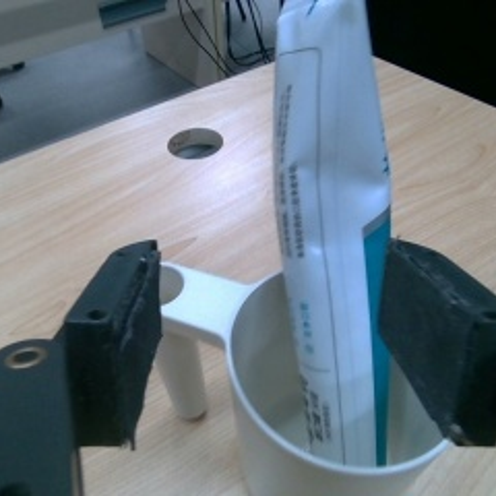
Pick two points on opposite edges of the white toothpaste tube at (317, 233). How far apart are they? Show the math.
Physical size ≈ 3.5 cm
Endpoints: (279, 235), (388, 230)
Apparent size = sqrt((388 - 279)^2 + (235 - 230)^2) = 109 px
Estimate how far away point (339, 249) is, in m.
0.141
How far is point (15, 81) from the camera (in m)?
1.824
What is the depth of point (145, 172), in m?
0.375
